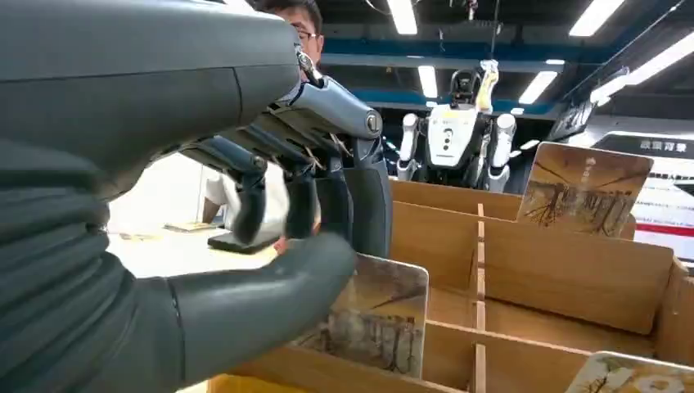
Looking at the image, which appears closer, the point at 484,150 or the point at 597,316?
the point at 597,316

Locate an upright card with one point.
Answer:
(370, 323)

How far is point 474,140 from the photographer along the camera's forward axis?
1959 millimetres

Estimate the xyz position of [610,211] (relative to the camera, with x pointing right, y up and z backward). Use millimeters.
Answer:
(147, -7, -196)

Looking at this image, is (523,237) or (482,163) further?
(482,163)

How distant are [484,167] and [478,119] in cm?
26.1

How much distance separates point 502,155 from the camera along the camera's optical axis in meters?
1.868

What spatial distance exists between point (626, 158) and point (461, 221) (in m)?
0.092

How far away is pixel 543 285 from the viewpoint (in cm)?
21.6

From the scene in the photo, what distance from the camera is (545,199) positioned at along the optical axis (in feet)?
0.677

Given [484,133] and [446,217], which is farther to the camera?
[484,133]

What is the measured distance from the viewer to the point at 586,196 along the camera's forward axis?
0.647 feet

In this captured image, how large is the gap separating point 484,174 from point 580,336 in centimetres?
188.2

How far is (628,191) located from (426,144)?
1.960 metres

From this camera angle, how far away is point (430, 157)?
2.059 m

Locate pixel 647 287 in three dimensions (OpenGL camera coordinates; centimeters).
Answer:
(16.7, -5.0, -19.5)

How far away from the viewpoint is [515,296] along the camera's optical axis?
0.224 meters

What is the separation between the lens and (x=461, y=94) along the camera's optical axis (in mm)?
2099
